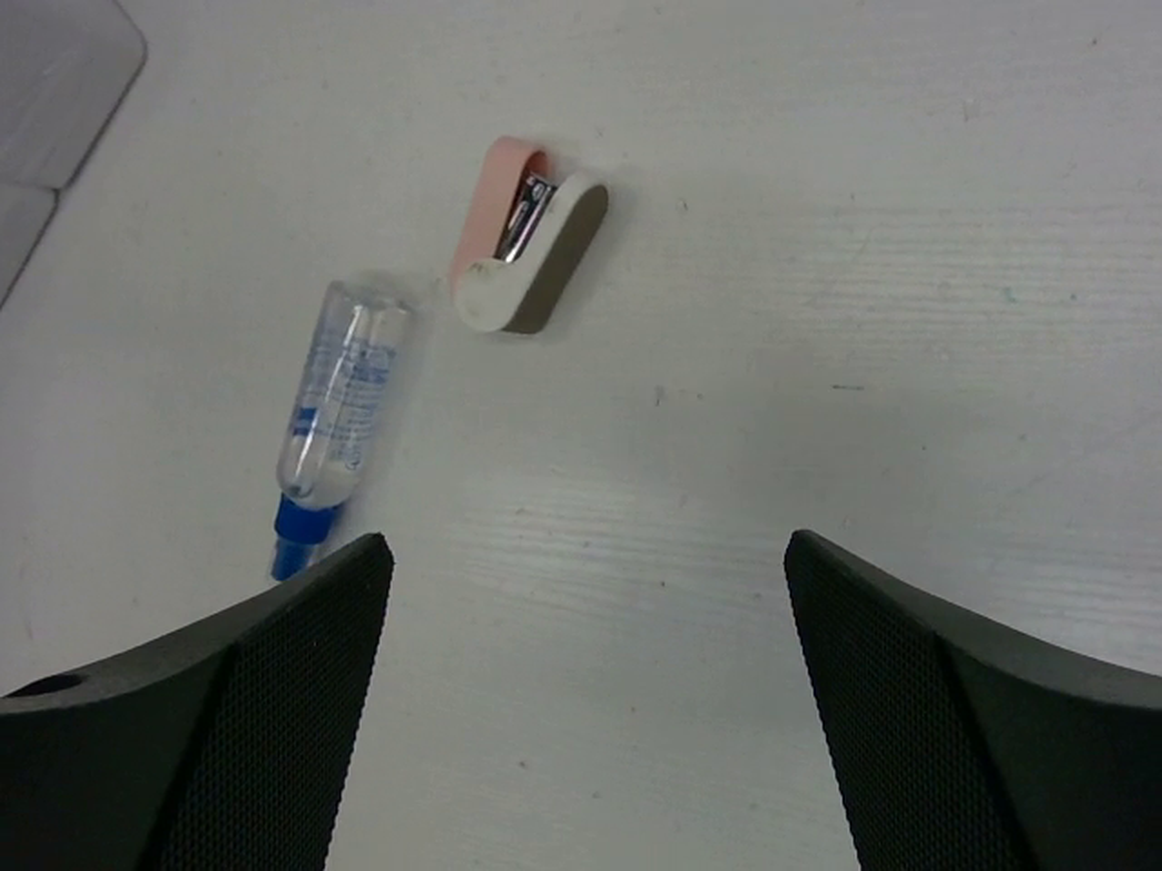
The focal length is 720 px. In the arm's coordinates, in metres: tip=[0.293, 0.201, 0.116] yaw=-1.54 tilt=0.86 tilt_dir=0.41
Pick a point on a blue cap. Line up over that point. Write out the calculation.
Blue cap: pixel (300, 527)
Where the gripper would land: (714, 470)
Error right in the picture: about -0.166 m
Error up in the picture: about -0.029 m
Picture right, in the arm's axes = (cos(yaw), sin(yaw)) = (cos(-1.54), sin(-1.54)) = (0.031, -1.000)
Picture up, in the arm's axes = (-sin(yaw), cos(yaw)) = (1.000, 0.031)
Move = error right * picture right + error up * picture up = -0.166 * (0.031, -1.000) + (-0.029) * (1.000, 0.031) = (-0.034, 0.165) m
Target = tip + move = (0.293, 0.201) + (-0.034, 0.165) = (0.259, 0.366) m
Length of the move = sqrt((-0.034)^2 + 0.165^2) = 0.168 m
Lined up to begin with (within 0.02 m)? 0.168 >= 0.02, so no
